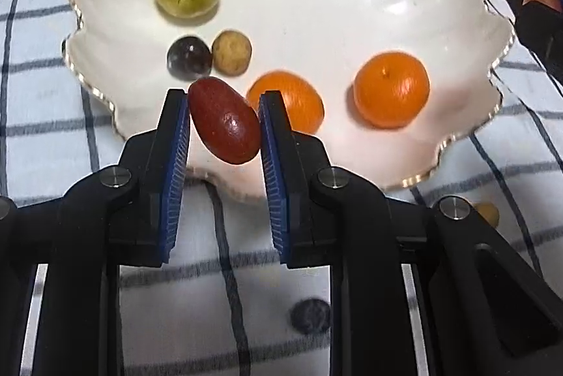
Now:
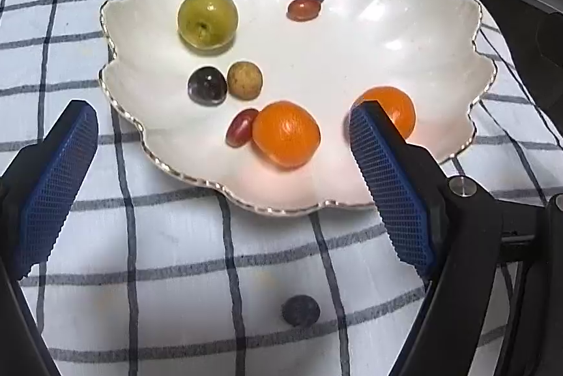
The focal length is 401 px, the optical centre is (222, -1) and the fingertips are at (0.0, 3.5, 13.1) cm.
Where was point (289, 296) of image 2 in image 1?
[298, 300]
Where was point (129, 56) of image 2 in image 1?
[98, 26]
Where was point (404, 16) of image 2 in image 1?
out of view
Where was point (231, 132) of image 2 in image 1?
[218, 112]
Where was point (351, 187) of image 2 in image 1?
[361, 167]
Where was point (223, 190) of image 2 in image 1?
[212, 180]
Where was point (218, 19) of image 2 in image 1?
out of view
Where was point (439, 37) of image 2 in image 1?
out of view
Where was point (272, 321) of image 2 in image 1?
[279, 329]
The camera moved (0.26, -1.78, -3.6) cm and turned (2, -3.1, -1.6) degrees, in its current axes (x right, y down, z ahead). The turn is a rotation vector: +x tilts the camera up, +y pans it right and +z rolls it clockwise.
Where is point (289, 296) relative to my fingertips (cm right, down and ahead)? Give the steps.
In image 1: (298, 300)
Lens distortion: too large to triangulate
Depth by eye ≈ 18.9 cm
Right of the camera ≈ 4.0 cm
Down from the camera ≈ 17.7 cm
From the fingertips = (right, down, depth) - fingertips = (4.0, 17.7, 18.9) - (0.0, 3.5, 13.1) = (4.0, 14.2, 5.8) cm
Between the fingers? no
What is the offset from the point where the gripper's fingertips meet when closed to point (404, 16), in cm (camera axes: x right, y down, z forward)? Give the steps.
In image 1: out of view, so can't triangulate
Depth by eye ≈ 32.7 cm
Right of the camera ≈ 16.0 cm
Down from the camera ≈ 1.5 cm
From the fingertips = (right, down, depth) - fingertips = (16.0, 1.5, 32.7) - (0.0, 3.5, 13.1) = (16.0, -2.0, 19.6) cm
Between the fingers? no
